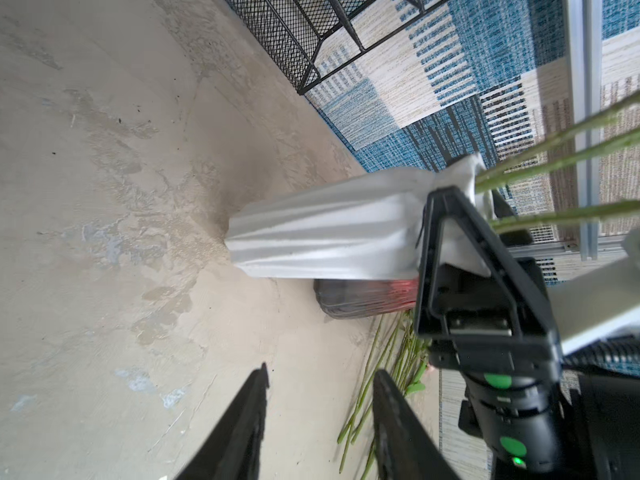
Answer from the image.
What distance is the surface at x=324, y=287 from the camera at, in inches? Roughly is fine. approximately 17 in
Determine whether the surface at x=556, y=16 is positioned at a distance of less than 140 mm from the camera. nope
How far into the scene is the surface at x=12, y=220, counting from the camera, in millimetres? approximately 205 mm
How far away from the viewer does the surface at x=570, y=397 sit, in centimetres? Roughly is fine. approximately 18 cm
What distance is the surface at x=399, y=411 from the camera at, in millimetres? approximately 76 mm
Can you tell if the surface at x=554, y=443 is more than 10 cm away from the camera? yep
